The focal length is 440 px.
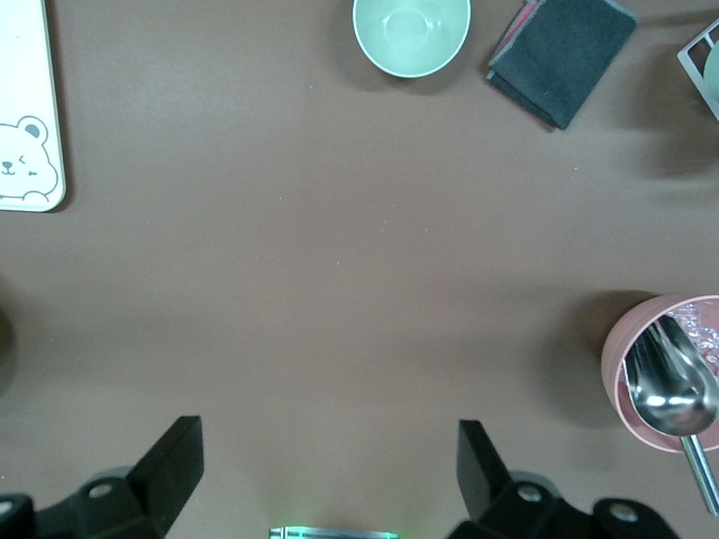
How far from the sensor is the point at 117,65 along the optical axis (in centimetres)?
49.6

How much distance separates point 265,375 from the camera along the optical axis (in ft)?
1.921

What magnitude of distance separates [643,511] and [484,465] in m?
0.037

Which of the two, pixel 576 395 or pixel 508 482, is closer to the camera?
pixel 508 482

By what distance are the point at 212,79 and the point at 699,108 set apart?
1.877ft

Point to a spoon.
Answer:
(672,392)

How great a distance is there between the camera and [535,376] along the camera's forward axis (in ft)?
1.924

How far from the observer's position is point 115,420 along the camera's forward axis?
60.1 centimetres

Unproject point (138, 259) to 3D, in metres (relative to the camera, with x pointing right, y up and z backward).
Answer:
(-0.284, 0.014, -0.549)

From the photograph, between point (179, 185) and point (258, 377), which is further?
point (258, 377)

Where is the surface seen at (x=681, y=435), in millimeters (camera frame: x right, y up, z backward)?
(376, -193, -508)

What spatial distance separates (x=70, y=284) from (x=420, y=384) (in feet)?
1.565

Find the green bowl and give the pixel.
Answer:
[410,35]

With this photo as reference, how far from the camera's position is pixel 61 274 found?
1.814 feet

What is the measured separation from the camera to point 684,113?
0.511 meters

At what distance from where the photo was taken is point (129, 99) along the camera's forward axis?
1.656 feet

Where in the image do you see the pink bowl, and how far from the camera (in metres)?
[616, 365], 0.507 metres

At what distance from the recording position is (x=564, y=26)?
1.552 ft

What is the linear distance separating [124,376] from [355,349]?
0.317m

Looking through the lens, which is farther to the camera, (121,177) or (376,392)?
(376,392)
